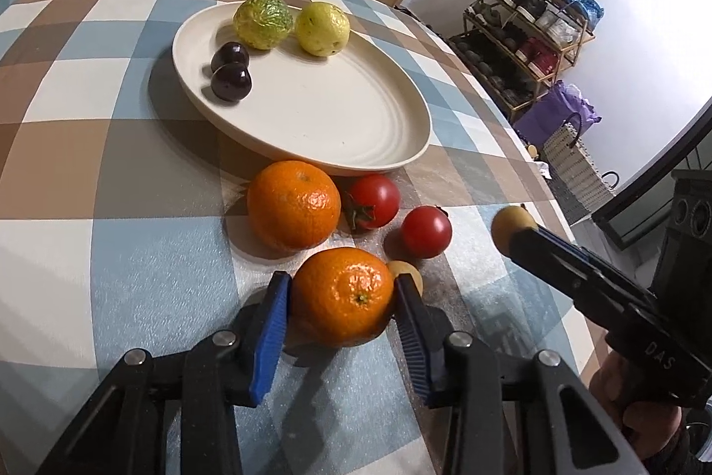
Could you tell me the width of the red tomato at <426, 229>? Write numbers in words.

Three centimetres.

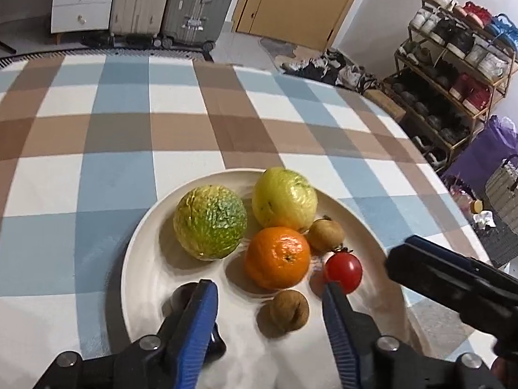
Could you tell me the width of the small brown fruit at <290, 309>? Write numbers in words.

Three centimetres.

